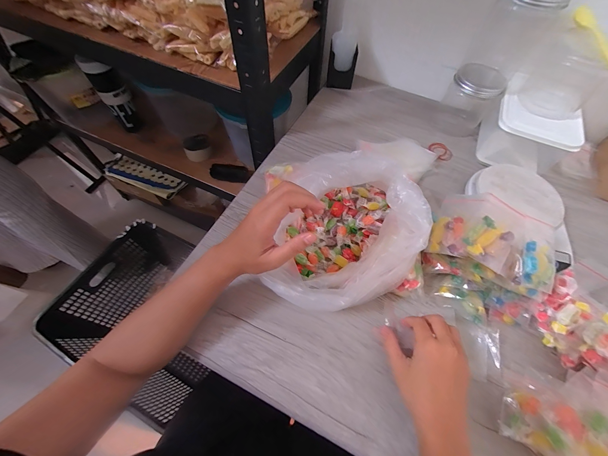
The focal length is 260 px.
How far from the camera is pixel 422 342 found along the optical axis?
288 millimetres

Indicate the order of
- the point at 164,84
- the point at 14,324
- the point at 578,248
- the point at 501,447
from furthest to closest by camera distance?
the point at 14,324 → the point at 164,84 → the point at 578,248 → the point at 501,447

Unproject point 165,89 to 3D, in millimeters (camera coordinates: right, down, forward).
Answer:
(-433, -432, 809)

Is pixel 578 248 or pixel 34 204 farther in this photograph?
pixel 34 204

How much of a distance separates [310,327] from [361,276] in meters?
0.096

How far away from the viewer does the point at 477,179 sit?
1.483 feet

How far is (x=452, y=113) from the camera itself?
0.561 m

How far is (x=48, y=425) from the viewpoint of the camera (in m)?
0.236

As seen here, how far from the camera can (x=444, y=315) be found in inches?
13.96

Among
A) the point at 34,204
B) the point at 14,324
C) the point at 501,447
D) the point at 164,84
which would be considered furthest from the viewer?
the point at 14,324

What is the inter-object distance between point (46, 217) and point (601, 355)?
146.6 cm

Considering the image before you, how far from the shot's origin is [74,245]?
1146mm

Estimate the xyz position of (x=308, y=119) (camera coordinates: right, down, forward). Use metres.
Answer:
(0.009, -0.231, 0.553)

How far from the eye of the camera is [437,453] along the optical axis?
246 millimetres

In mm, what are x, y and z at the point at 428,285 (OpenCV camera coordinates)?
(182, 84, 381)

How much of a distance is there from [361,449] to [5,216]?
3.903 ft

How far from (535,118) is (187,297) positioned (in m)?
0.620

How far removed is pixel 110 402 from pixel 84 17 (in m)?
0.733

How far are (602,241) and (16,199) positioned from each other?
1495mm

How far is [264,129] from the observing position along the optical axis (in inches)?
20.69

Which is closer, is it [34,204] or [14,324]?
[34,204]

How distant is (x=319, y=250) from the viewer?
38.9cm
